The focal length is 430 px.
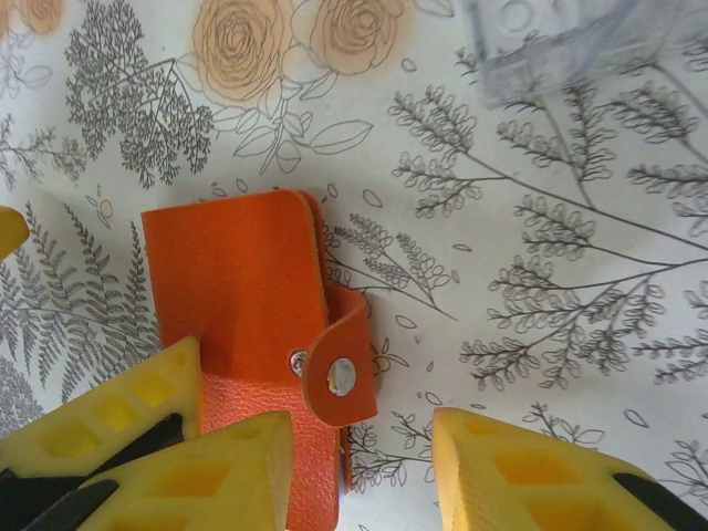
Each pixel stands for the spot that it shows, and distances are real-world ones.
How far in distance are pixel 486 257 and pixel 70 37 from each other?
18.4cm

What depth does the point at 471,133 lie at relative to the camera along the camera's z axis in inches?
4.36

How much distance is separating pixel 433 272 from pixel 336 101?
5.7 centimetres

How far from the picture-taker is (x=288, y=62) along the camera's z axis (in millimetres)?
131

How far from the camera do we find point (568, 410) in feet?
0.36

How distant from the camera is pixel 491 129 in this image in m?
0.11

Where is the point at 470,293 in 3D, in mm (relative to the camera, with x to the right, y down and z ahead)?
(31, 8, 117)

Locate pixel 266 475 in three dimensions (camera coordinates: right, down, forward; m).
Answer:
(-0.015, 0.034, 0.069)

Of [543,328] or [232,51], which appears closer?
[543,328]

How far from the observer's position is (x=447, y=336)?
12.1cm

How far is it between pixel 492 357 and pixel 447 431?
4.3 cm

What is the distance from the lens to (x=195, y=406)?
11.9 cm

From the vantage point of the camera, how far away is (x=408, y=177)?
4.71 inches

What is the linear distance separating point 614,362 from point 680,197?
0.04 meters

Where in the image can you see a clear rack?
[564, 50]

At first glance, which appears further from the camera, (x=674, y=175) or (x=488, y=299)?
(x=488, y=299)

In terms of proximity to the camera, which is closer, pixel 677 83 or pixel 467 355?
pixel 677 83

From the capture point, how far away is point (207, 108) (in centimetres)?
14.7
